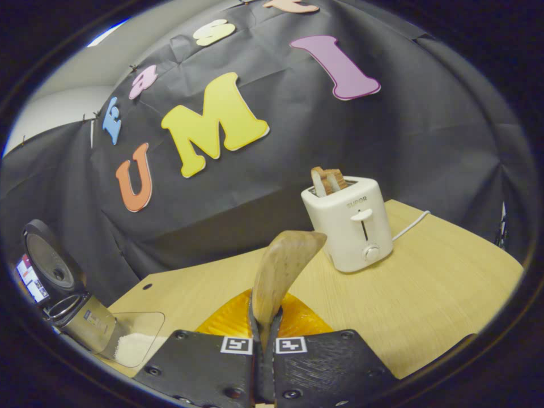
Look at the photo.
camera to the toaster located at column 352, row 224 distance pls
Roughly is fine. 30 cm.
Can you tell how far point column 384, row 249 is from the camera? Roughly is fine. 30 cm.
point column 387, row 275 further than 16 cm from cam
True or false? True.
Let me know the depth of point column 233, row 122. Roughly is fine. 52 cm.
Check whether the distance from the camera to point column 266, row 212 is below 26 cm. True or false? False.
